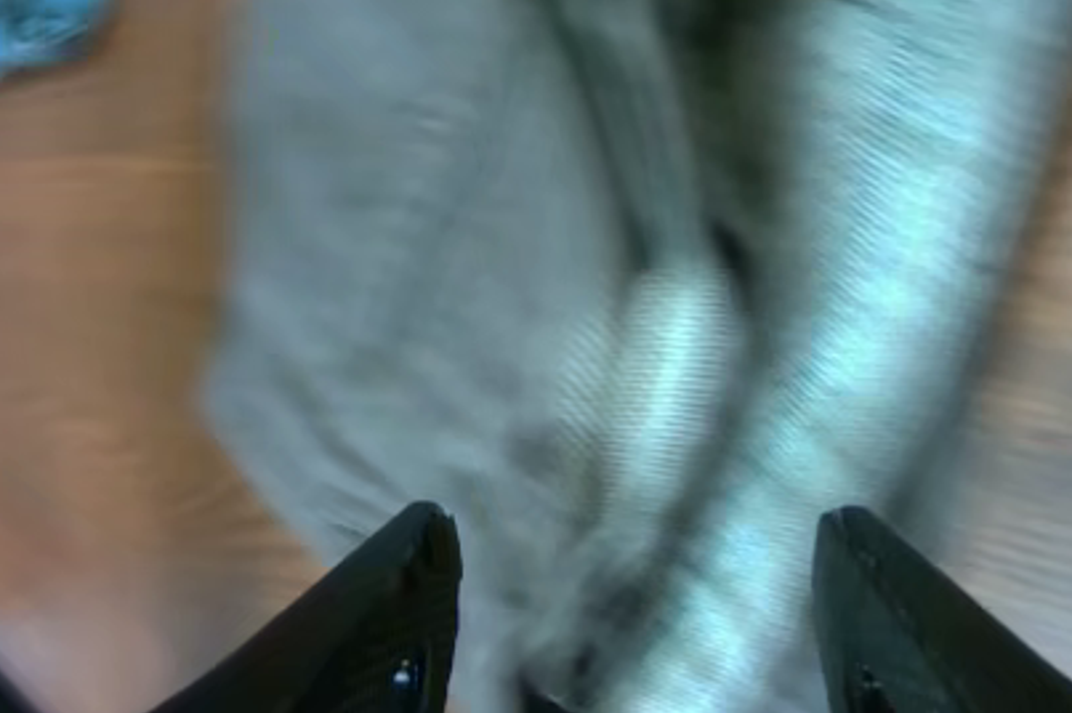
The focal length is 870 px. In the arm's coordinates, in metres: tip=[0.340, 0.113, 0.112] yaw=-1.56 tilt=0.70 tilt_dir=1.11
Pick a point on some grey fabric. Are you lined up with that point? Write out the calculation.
Grey fabric: at (355, 81)
Going straight down, the gripper lands at: (959, 340)
Error right in the image ≈ -0.218 m
Error up in the image ≈ 0.059 m
Image right, in the arm's axes = (cos(yaw), sin(yaw)) = (cos(-1.56), sin(-1.56)) = (0.011, -1.000)
Image up, in the arm's axes = (-sin(yaw), cos(yaw)) = (1.000, 0.011)
Move = error right · image right + error up · image up = -0.218 · (0.011, -1.000) + 0.059 · (1.000, 0.011) = (0.057, 0.219) m
New position = tip + move = (0.340, 0.113) + (0.057, 0.219) = (0.397, 0.332) m
Distance to move = √(0.057² + 0.219²) = 0.226 m
Lined up (within 0.02 m)? 0.226 ≥ 0.02, so no
